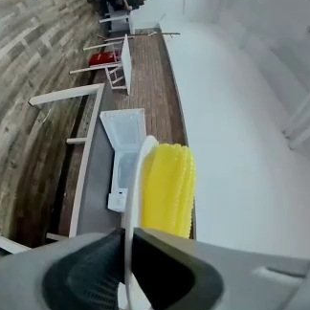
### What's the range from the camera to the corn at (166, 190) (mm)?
about 130 mm

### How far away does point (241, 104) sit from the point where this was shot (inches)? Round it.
about 71 in

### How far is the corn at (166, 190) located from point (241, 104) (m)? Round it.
about 2.15 m

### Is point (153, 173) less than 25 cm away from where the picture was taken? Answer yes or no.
yes

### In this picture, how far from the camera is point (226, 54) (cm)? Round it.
about 240 cm

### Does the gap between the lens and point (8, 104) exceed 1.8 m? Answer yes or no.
no

